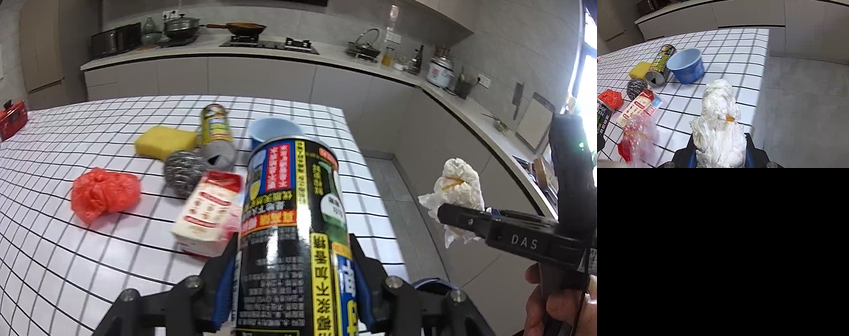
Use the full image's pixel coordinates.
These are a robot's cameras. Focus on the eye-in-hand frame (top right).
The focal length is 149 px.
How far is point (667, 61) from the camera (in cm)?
32.5
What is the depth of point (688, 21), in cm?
166.2
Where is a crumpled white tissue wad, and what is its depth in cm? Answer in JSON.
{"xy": [720, 126], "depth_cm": 8.7}
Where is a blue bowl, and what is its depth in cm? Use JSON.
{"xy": [686, 67], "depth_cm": 29.3}
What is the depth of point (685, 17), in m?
1.636
